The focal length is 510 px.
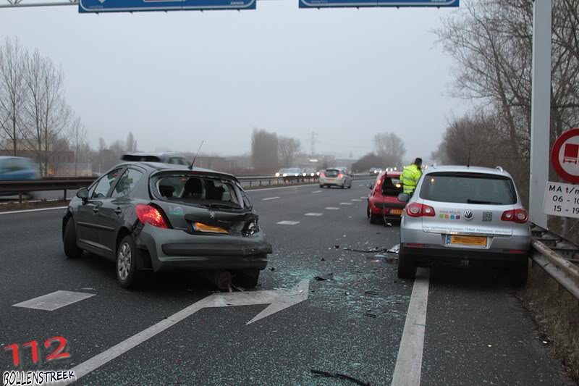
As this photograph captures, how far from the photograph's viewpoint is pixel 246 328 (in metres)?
4.65

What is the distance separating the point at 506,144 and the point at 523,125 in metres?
1.28

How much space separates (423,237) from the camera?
6.52m

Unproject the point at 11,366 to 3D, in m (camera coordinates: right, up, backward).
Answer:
(-1.94, -1.21, -3.54)

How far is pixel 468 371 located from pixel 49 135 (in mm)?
28733

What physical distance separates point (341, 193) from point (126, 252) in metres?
27.2

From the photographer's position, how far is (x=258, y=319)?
494 centimetres

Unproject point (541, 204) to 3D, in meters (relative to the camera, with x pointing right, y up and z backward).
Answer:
(4.43, -0.20, -8.95)

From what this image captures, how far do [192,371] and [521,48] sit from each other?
18948 mm

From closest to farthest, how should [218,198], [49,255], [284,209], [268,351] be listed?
[268,351] → [218,198] → [49,255] → [284,209]

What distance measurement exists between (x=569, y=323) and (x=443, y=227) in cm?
196

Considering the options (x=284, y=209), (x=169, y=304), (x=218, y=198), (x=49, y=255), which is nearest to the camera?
(x=169, y=304)

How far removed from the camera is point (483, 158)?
94.8 feet

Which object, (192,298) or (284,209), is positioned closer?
(192,298)

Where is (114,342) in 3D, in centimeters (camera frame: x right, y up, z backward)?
(-142, -122, -412)

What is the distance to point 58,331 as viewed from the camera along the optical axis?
4.36 m

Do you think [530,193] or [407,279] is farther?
[530,193]

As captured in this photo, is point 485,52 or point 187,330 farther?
point 485,52

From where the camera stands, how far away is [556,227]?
42.0 ft

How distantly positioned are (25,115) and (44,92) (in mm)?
1648

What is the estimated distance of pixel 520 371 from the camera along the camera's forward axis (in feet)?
12.3

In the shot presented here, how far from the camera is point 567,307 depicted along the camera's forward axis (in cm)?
534

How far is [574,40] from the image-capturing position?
1525 cm
